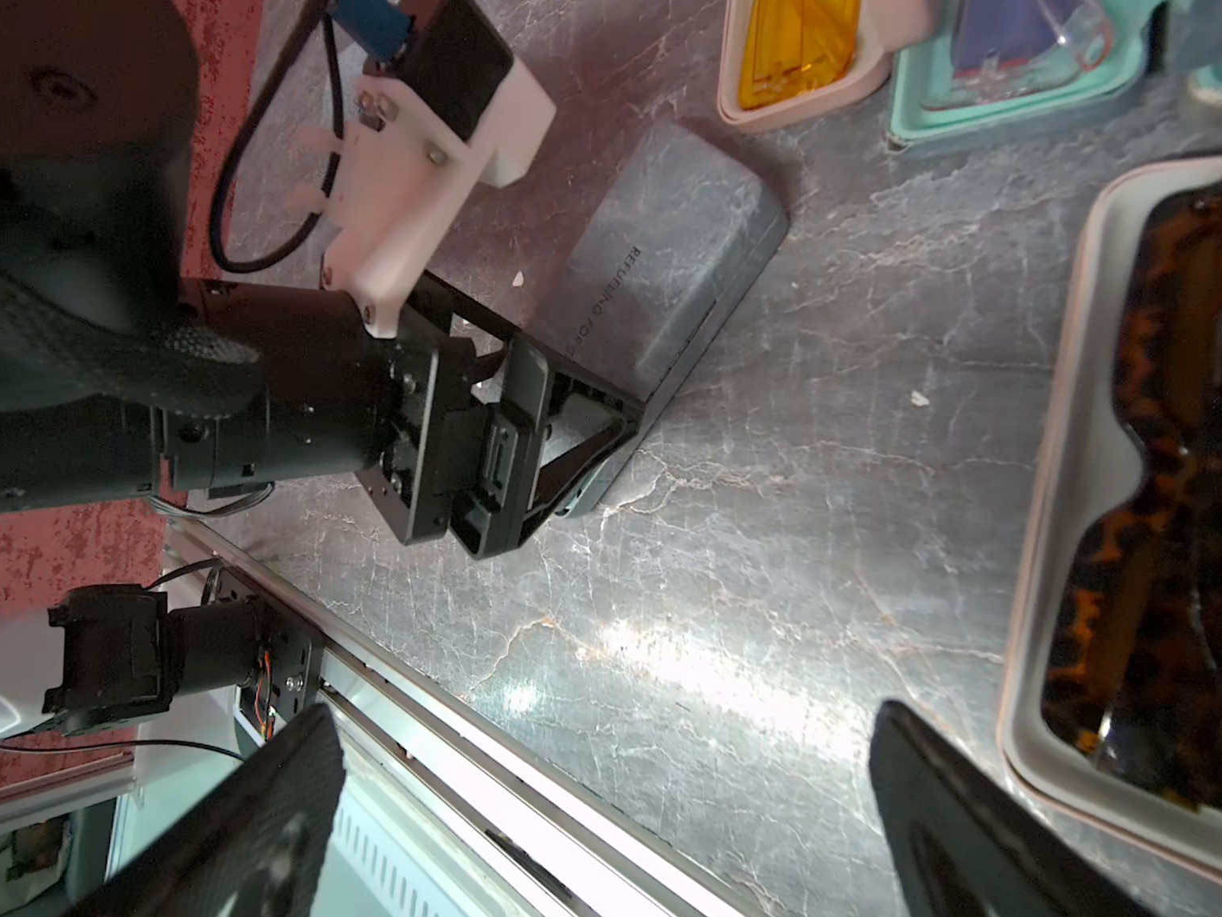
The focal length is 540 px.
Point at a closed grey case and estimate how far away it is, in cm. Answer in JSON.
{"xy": [674, 252], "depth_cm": 21.5}
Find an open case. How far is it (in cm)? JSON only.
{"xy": [1071, 494], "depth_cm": 16.4}
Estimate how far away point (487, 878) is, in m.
0.288
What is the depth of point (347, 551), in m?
0.407
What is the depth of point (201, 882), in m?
0.064
